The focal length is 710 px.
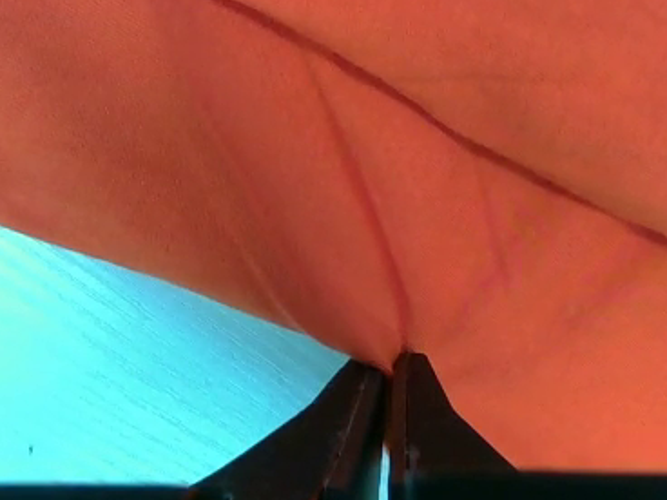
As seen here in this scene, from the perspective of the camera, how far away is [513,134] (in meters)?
0.140

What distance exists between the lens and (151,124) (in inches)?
5.27

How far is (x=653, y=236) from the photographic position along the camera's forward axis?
0.512 ft

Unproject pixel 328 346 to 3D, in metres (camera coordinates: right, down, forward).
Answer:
(-0.001, 0.022, 0.158)

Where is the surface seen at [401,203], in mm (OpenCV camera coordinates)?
(14, -9, 146)

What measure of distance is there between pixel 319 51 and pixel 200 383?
0.073 metres

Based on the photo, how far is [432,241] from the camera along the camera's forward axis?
149mm

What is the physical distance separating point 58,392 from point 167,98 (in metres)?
0.065

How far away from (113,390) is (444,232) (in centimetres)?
7.7

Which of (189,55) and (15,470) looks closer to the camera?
(189,55)

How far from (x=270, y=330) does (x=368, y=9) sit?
68 mm

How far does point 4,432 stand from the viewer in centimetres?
15.1

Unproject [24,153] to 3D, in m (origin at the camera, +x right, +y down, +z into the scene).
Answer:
(-0.054, -0.017, 0.132)

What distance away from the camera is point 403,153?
0.143m

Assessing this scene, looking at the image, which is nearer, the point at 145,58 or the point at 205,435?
the point at 145,58

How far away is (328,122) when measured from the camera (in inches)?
5.47

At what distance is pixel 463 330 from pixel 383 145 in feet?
0.150

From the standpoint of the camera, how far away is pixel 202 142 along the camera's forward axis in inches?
5.37

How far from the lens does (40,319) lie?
0.145m

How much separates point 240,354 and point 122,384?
25mm
